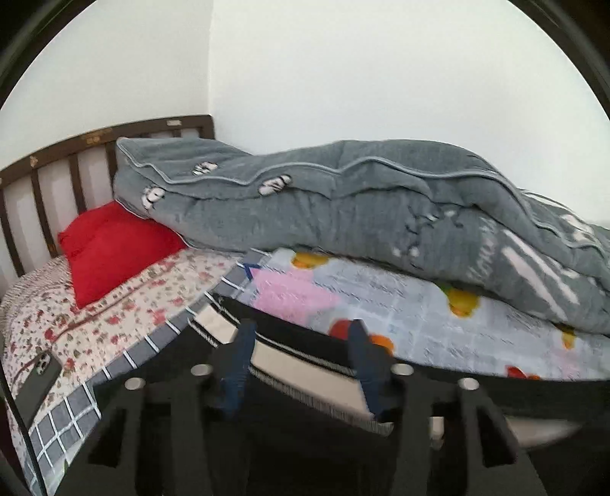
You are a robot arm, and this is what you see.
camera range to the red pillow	386 mm
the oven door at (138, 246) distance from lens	not in the image
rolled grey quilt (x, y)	(362, 214)
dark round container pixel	dark round container not found
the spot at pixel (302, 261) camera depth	369 mm
